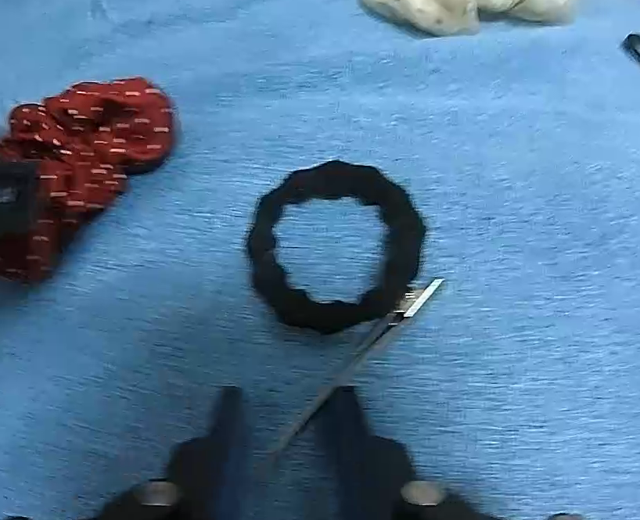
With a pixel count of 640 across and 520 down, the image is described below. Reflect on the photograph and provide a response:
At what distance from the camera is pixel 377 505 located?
7.7 cm

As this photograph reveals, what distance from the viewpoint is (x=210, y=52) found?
230 millimetres

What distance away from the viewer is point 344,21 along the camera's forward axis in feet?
0.774

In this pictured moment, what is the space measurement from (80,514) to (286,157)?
5.37 inches

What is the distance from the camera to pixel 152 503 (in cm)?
6.9

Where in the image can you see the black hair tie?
[336,257]

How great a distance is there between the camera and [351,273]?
14.3 centimetres

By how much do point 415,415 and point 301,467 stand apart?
0.032 m

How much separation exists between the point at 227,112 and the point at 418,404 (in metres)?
0.140

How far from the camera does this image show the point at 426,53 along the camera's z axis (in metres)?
0.208

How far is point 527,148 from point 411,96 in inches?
2.08

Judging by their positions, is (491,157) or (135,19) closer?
(491,157)

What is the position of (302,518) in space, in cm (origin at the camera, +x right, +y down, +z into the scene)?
(-0.3, 6.2, 10.4)

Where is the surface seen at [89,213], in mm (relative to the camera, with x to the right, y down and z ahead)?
(-85, -18, 163)

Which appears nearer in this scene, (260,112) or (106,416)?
(106,416)

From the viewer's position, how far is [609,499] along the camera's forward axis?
97 mm

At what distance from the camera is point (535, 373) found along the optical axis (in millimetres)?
120

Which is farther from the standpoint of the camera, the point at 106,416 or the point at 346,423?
the point at 106,416
